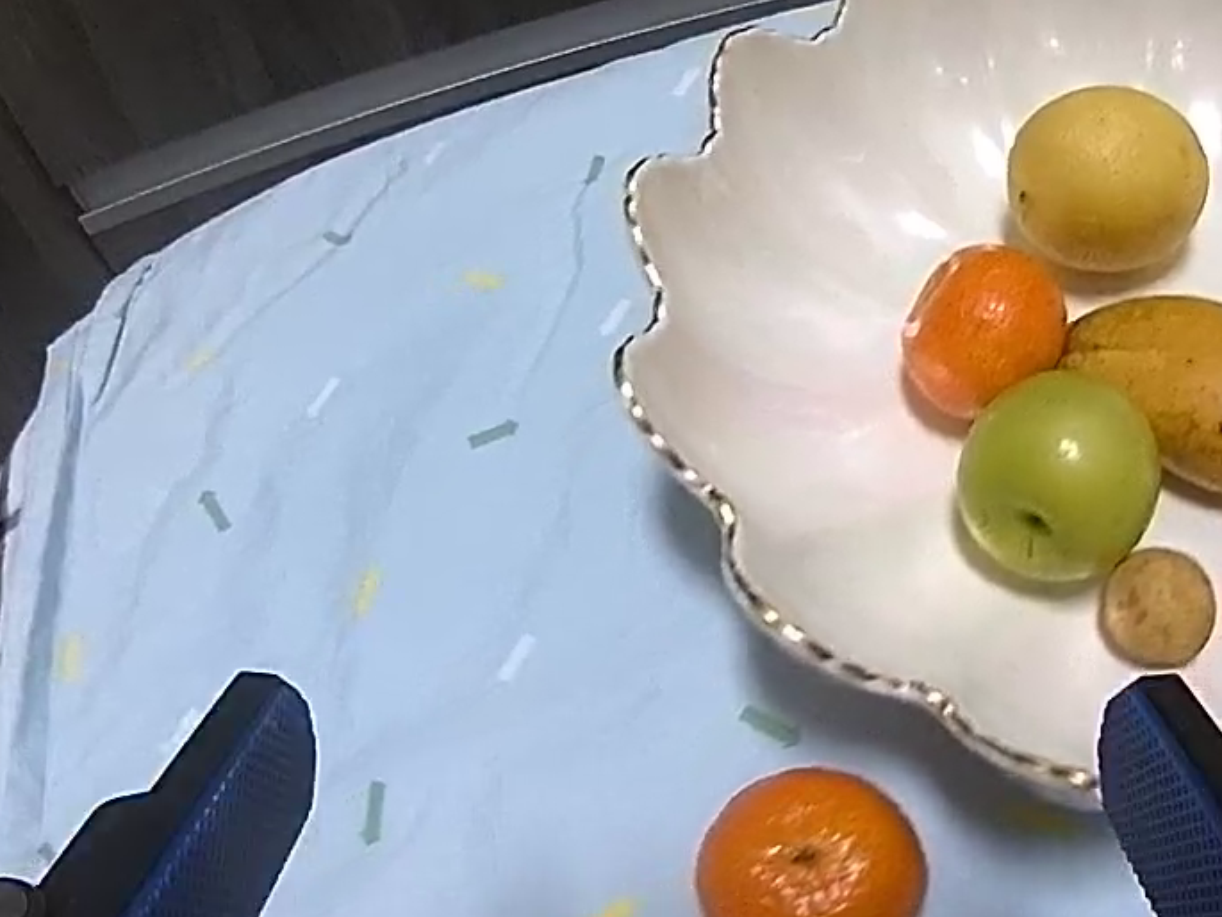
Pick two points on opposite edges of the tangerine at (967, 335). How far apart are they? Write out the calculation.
Actual span ≈ 4.7 cm
Edges: (903, 380), (1053, 276)
Apparent span = √((1053 − 903)² + (380 − 276)²) = 183 px
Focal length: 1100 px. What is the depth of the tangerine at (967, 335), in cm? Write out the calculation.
Depth = focal length × actual span / apparent span = 1100 × 4.7 / 183 = 28.3 cm
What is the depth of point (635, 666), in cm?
26.7
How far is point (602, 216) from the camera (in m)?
0.368
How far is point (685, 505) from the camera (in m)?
0.296
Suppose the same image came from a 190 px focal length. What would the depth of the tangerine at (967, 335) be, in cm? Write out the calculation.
Depth = focal length × actual span / apparent span = 190 × 4.7 / 183 = 4.9 cm
